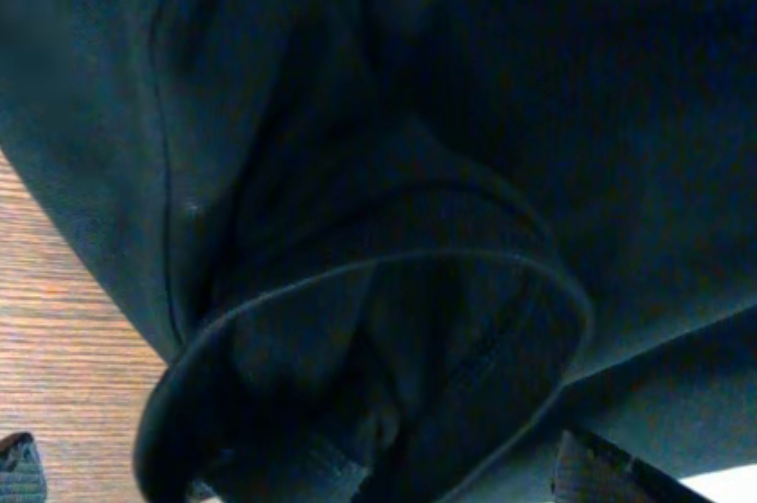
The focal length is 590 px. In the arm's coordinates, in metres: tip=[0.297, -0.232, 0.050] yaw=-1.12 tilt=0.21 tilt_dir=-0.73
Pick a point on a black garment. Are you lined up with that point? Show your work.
Black garment: at (448, 175)
Going straight down, the gripper lands at: (272, 368)
Offset right in the image ≈ 0.033 m
Offset up in the image ≈ 0.041 m
Image right, in the arm's axes = (cos(yaw), sin(yaw)) = (cos(-1.12), sin(-1.12)) = (0.436, -0.900)
Image up, in the arm's axes = (-sin(yaw), cos(yaw)) = (0.900, 0.436)
Move = offset right × image right + offset up × image up = 0.033 × (0.436, -0.900) + 0.041 × (0.900, 0.436) = (0.051, -0.012) m
Goal = tip + move = (0.297, -0.232) + (0.051, -0.012) = (0.348, -0.244) m
Length of the move = √(0.051² + (-0.012)²) = 0.052 m
Lined up (within 0.02 m)? 0.052 ≥ 0.02, so no
